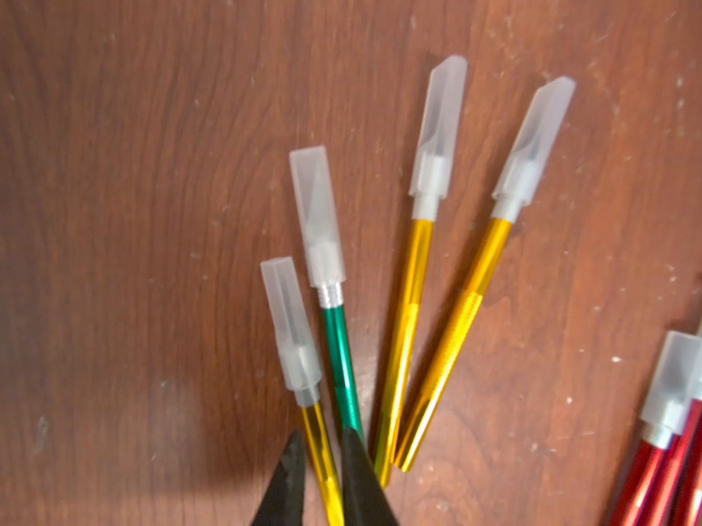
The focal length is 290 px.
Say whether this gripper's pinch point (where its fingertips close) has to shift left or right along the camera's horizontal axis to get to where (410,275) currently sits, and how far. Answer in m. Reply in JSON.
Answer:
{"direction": "right", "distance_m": 0.029}

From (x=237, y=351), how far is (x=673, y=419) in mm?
186

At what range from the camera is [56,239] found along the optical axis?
8.4 centimetres

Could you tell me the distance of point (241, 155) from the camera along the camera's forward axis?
0.314 ft

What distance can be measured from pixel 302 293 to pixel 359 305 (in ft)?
0.072

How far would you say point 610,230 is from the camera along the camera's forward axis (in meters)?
0.136

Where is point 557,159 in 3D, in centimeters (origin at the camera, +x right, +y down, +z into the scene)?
(8.1, -3.8, 12.6)

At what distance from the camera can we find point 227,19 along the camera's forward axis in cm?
9.2

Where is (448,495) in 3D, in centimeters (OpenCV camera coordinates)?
(4.0, 9.2, 12.6)

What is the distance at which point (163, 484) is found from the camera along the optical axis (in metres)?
0.096

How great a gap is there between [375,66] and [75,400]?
0.145 m

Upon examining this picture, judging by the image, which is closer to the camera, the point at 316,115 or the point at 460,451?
the point at 316,115

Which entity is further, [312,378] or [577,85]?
[577,85]

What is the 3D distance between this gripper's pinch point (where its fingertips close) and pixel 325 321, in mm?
35

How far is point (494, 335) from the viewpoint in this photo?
0.410ft

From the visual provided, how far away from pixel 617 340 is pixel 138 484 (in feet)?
0.661

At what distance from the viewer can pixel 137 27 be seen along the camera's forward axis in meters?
0.086

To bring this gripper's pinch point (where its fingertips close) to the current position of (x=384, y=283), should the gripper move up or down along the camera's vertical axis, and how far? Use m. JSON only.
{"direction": "up", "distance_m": 0.046}

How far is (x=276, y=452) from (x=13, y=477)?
0.085 m

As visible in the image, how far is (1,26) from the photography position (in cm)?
7.7

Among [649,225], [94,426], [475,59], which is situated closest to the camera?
[94,426]

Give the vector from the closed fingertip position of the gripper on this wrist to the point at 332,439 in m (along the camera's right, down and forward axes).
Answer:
(0.001, 0.009, 0.016)

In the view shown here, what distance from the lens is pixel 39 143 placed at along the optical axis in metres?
0.081

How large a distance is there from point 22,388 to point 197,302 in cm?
6.0

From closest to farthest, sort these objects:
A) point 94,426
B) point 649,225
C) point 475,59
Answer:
point 94,426 → point 475,59 → point 649,225

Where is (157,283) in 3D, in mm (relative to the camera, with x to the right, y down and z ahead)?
(-64, 6, 91)

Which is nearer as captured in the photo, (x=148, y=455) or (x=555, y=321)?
(x=148, y=455)
